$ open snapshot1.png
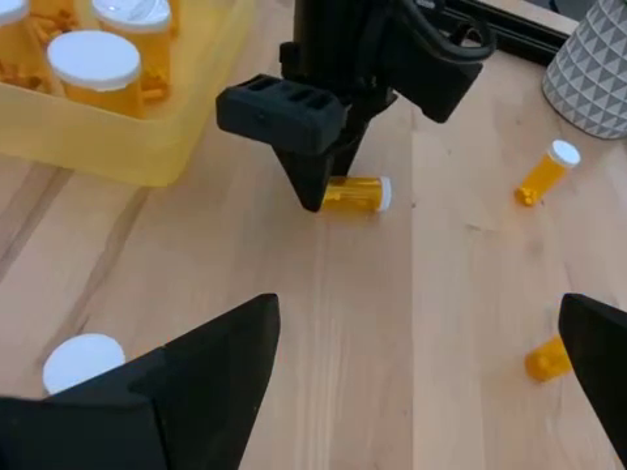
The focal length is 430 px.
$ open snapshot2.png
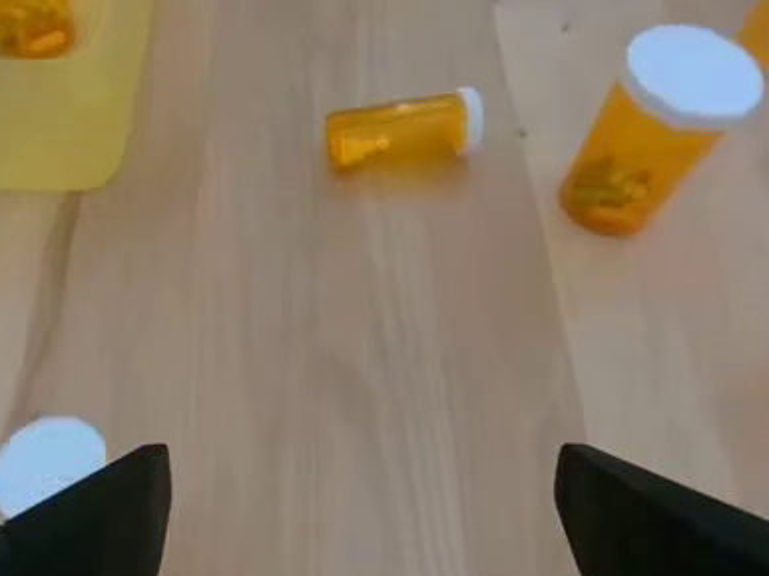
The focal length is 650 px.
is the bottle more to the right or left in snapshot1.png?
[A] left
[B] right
A
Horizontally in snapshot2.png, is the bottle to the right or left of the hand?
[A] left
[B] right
B
